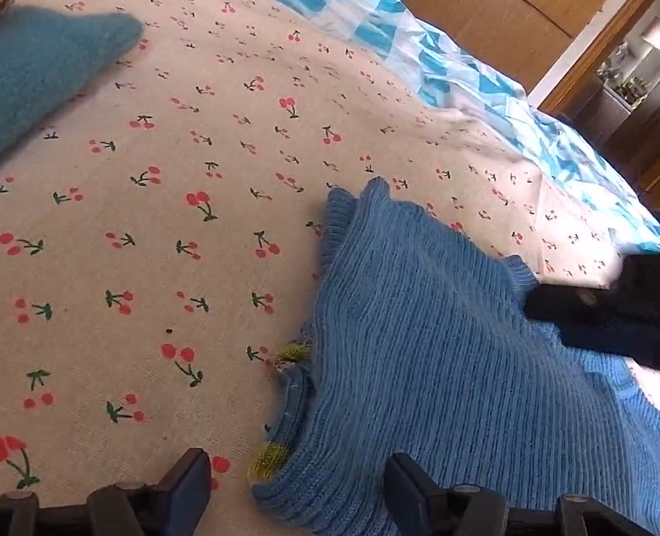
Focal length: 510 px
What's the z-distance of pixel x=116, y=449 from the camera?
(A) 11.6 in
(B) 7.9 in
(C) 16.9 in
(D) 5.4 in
(D)
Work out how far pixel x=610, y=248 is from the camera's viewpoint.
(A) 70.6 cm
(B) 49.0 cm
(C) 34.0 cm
(B)
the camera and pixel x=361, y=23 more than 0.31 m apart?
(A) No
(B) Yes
(B)
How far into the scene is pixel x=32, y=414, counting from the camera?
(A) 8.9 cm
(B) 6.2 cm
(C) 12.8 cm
(C)
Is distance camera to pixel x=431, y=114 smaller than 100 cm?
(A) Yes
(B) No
(A)
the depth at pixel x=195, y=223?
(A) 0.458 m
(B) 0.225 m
(B)
